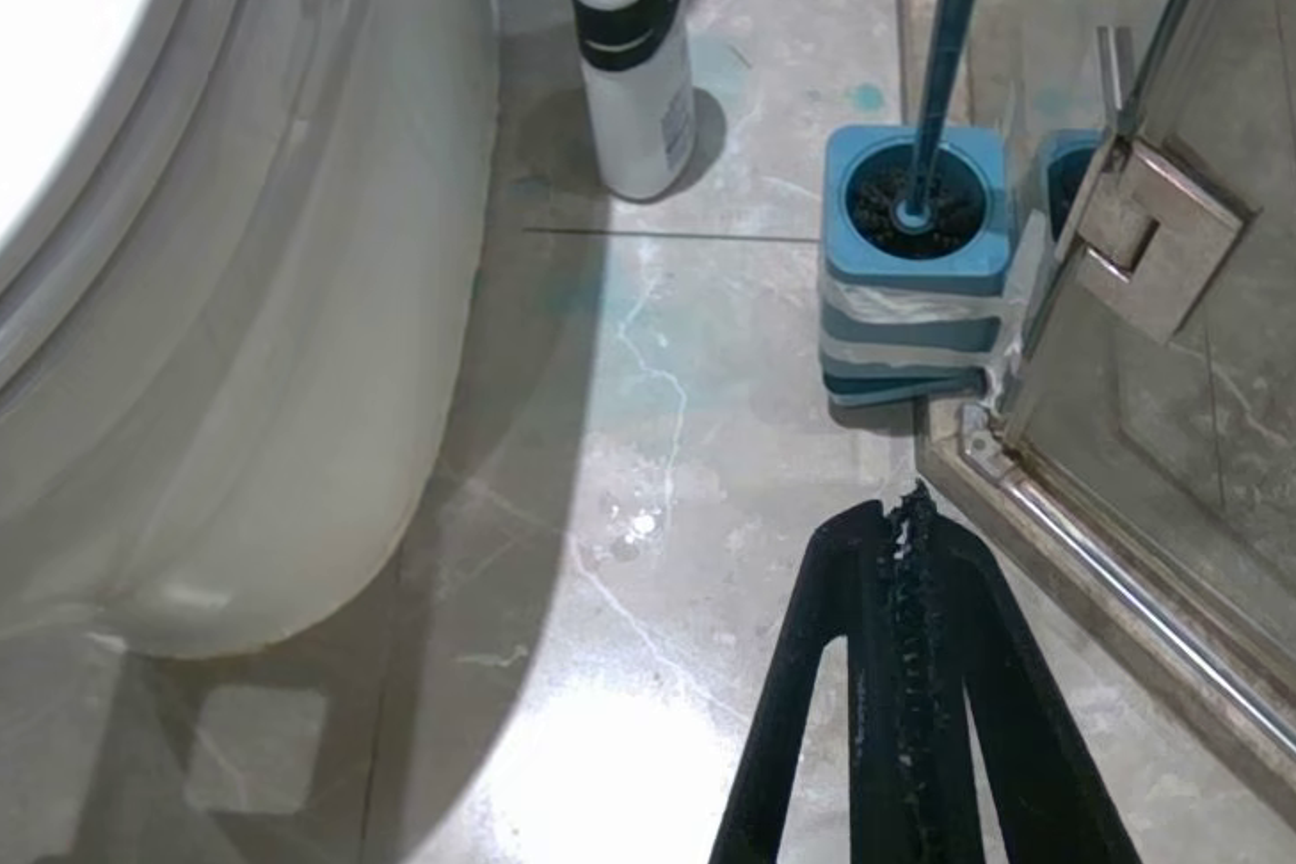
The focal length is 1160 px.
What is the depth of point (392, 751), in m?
0.68
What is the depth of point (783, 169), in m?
0.82
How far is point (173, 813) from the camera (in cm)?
66.3
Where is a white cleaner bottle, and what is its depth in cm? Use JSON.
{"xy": [646, 57], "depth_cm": 69.6}
